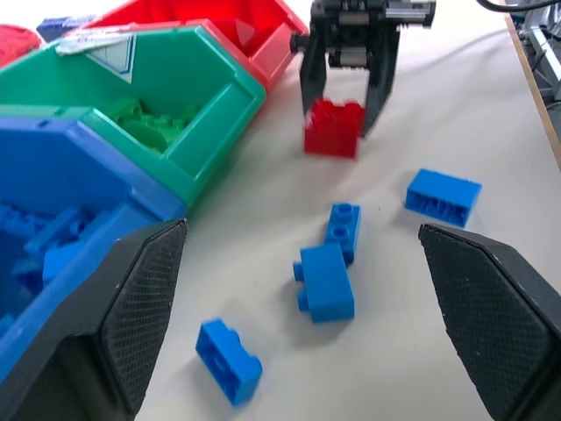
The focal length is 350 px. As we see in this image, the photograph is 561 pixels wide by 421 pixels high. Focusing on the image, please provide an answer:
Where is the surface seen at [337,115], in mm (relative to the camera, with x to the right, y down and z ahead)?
(37, -62, 223)

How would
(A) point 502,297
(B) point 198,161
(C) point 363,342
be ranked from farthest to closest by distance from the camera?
1. (B) point 198,161
2. (C) point 363,342
3. (A) point 502,297

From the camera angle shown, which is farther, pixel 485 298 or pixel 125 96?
pixel 125 96

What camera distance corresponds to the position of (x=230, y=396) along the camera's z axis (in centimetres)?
13.5

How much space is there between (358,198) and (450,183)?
5.1cm

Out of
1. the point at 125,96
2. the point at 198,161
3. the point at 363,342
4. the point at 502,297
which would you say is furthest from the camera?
the point at 125,96

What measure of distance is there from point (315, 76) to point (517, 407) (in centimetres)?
22.8

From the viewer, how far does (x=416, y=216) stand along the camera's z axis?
0.189m

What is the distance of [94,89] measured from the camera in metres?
0.299

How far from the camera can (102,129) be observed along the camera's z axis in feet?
0.557

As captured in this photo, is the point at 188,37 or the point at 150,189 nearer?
the point at 150,189

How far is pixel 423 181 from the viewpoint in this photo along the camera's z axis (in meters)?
0.192

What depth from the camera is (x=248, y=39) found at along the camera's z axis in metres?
0.331

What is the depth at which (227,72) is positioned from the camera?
249 mm

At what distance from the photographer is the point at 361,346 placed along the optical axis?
0.467ft

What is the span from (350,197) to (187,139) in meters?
0.103

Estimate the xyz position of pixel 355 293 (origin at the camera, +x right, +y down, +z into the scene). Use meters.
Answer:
(0.035, 0.038, 0.160)

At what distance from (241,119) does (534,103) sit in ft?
0.670

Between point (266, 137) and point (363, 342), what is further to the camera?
point (266, 137)

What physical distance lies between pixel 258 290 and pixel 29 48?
437mm

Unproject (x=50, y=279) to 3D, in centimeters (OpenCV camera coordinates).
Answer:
(-10.5, 3.1, 15.7)

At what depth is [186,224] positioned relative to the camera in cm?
9.9

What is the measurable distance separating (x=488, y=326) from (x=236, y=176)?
0.635 feet
